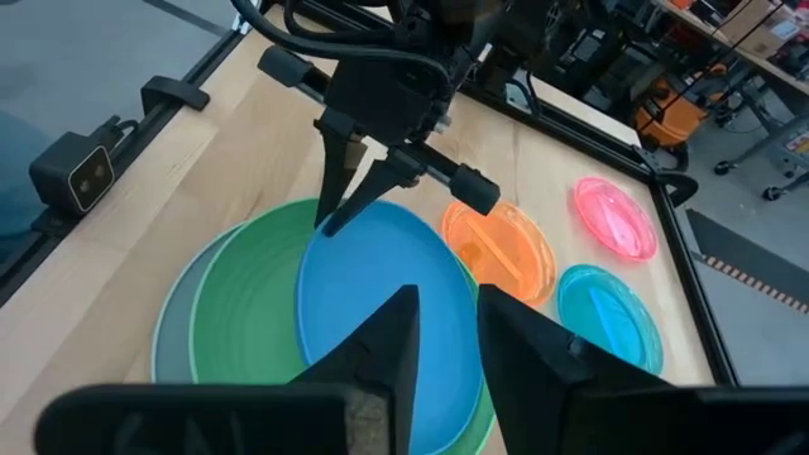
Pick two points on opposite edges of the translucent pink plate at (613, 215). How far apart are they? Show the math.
Actual size ≈ 15.9 cm
Edges: (578, 182), (652, 256)
Size in pixels = √((652 − 578)² + (256 − 182)²) = 105 px
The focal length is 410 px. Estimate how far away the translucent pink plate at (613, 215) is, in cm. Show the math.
Distance = focal length × actual size / size in pixels = 410 × 15.9 / 105 = 62.1 cm
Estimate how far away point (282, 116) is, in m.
0.484
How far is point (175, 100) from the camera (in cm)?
43.2
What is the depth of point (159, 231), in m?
0.347
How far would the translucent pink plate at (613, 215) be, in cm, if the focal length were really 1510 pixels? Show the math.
Distance = focal length × actual size / size in pixels = 1510 × 15.9 / 105 = 228.7 cm
